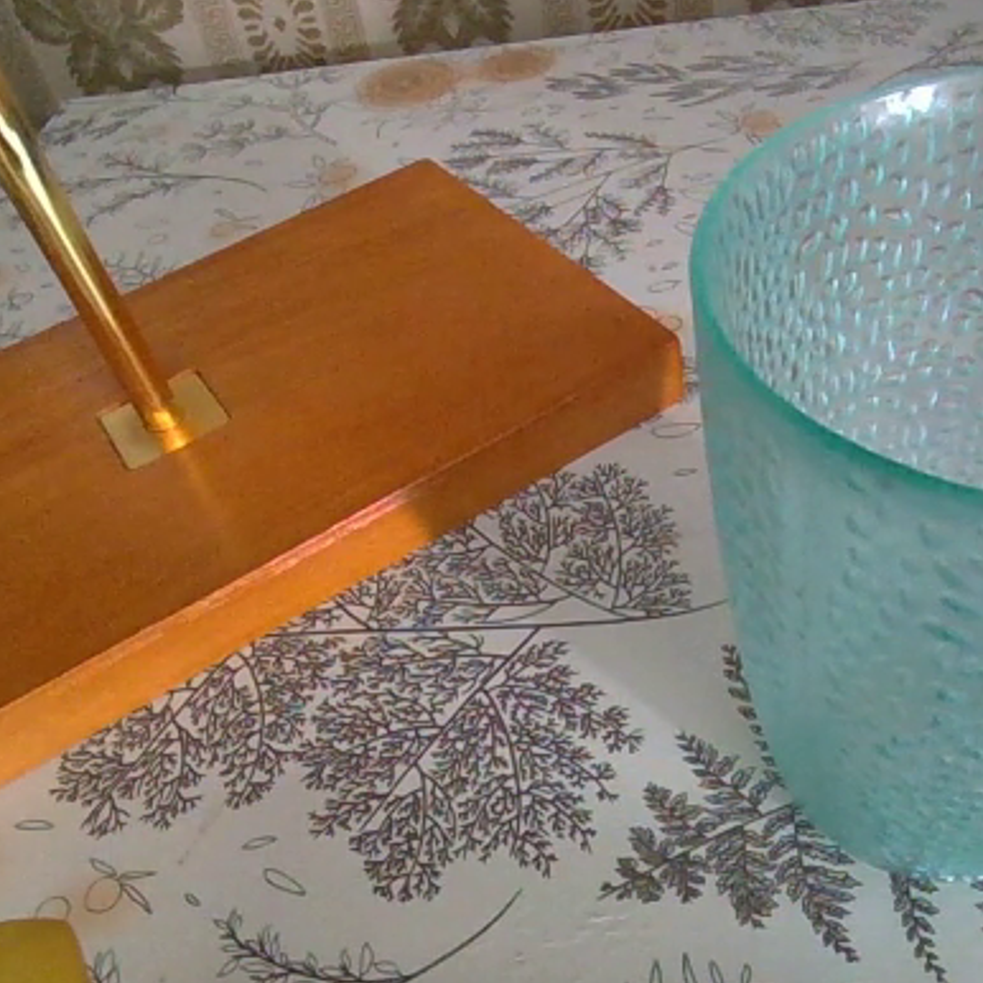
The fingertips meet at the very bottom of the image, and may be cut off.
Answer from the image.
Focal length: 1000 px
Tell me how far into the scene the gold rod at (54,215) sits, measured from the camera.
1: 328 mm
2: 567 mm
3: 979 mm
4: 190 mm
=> 4
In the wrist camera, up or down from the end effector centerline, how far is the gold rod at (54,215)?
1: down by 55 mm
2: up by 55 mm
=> 2
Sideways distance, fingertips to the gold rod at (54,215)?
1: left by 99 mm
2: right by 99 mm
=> 1
